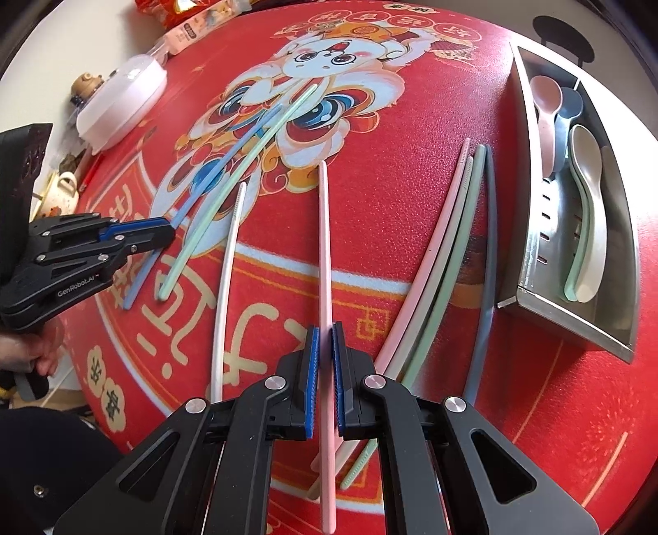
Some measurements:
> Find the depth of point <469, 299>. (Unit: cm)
About 11.7 centimetres
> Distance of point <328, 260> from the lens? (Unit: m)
About 0.138 metres
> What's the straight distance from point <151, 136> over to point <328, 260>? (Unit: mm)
About 325 millimetres
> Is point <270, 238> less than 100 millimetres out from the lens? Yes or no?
No
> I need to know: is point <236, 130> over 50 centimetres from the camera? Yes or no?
No
